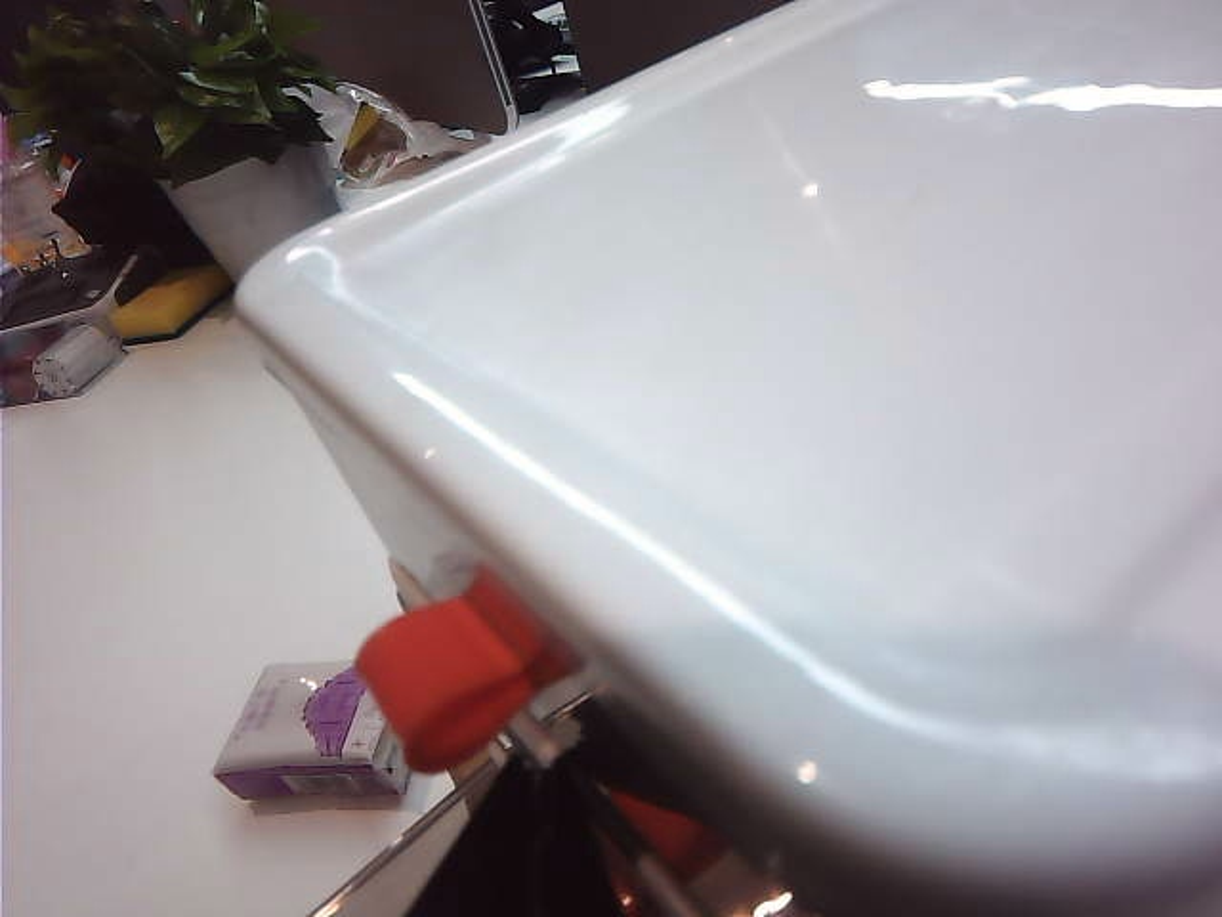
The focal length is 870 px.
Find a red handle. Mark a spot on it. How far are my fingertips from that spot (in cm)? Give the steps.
Where the fingertips would meet: pixel (540, 793), depth ~ 9.6 cm
Red handle: pixel (447, 669), depth ~ 8.6 cm
Ahead = object depth - fingertip depth = 8.6 - 9.6 = -1.0 cm
Right of the fingertips ~ -0.8 cm
Down from the fingertips ~ -1.6 cm
Total distance = sqrt(ahead**2 + right**2 + down**2) = sqrt((-1.0)**2 + (-0.8)**2 + (-1.6)**2) = 2.0 cm
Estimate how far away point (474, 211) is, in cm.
12.8
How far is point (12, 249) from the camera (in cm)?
107.0
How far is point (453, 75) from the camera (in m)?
1.112
